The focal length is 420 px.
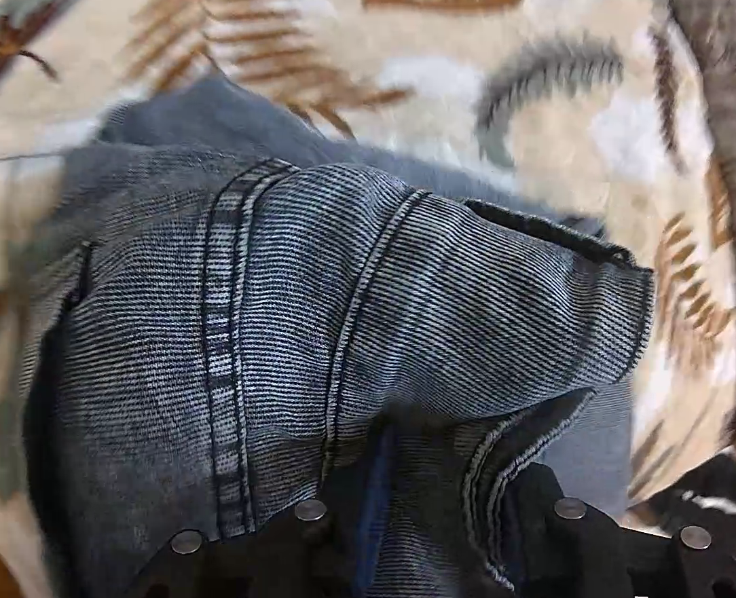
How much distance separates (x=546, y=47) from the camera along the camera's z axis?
10.59 inches

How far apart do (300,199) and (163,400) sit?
60 mm

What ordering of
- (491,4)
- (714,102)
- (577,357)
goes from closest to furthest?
(577,357) < (491,4) < (714,102)

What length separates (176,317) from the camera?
98mm

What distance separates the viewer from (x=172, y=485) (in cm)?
9.8

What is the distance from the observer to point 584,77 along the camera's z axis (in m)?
0.279

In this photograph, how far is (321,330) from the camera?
4.13 inches

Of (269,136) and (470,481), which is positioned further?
(269,136)

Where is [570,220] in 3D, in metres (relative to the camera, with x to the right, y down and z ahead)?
(0.124, -0.050, 0.241)

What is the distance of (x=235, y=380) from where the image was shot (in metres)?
0.101

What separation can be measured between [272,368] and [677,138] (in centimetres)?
43.4

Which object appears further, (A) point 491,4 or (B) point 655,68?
(B) point 655,68

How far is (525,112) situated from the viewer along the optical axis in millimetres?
246

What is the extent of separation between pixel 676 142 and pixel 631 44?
4.63 inches

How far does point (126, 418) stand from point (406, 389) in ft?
0.241

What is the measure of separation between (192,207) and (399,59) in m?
0.171

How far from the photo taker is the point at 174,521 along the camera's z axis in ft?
0.323

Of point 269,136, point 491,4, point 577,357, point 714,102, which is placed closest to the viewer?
point 577,357

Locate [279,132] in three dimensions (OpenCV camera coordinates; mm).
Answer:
(-39, -71, 171)

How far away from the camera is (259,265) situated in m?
0.101

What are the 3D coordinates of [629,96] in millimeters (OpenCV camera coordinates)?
(225, -189, 301)

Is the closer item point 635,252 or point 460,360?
point 460,360

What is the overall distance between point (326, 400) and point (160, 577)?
61 millimetres
